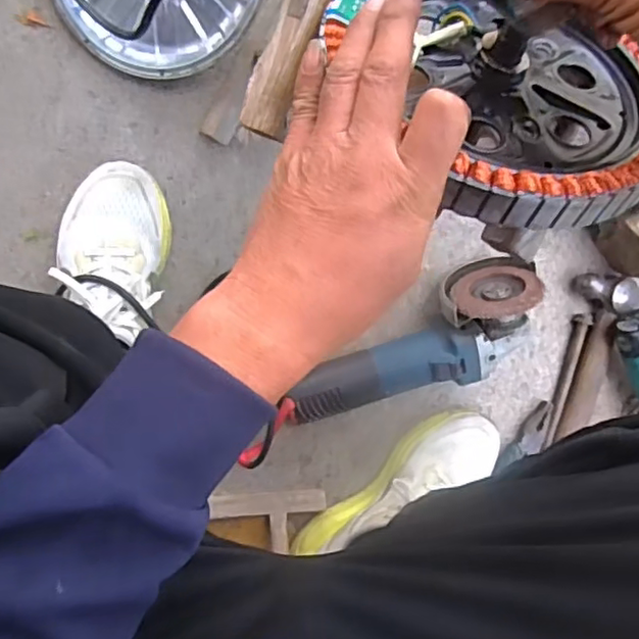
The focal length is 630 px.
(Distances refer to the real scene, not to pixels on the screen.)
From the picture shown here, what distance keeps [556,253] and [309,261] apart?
534mm

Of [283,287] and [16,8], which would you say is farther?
[16,8]

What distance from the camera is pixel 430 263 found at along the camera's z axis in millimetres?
711

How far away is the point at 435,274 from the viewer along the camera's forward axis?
2.334 ft

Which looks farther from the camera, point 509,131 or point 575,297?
point 575,297

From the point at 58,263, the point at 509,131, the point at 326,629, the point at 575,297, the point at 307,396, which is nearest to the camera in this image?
the point at 509,131

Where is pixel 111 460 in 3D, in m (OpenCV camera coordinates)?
(-0.082, 0.055, 0.248)

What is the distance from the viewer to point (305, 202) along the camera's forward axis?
280 mm

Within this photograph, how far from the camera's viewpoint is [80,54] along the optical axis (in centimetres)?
61.0

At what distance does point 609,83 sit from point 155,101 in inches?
17.32

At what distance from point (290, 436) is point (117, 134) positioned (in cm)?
37.3

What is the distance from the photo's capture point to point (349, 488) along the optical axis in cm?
73.6

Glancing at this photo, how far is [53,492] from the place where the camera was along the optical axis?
0.24m

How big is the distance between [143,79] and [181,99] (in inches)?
1.66

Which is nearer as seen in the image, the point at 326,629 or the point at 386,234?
the point at 386,234

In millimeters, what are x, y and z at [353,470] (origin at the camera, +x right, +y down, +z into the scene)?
(38, 171, 735)

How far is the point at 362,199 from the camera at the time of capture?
0.895 ft

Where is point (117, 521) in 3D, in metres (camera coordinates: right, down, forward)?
(-0.080, 0.080, 0.252)

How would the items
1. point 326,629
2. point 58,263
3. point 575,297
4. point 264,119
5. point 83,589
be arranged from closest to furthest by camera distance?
1. point 83,589
2. point 264,119
3. point 326,629
4. point 58,263
5. point 575,297

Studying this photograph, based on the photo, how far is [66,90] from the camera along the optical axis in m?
0.61

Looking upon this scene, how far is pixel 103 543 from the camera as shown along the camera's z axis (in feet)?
0.81

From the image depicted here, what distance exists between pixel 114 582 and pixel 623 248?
0.64 metres

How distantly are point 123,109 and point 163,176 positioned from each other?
0.08 meters
